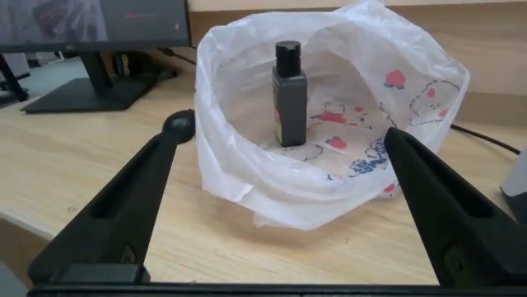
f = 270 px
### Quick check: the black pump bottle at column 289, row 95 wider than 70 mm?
No

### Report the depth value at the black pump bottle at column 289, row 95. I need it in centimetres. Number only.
34.6

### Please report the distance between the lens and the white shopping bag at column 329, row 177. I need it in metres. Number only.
0.306

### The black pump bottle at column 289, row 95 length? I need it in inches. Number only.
5.4

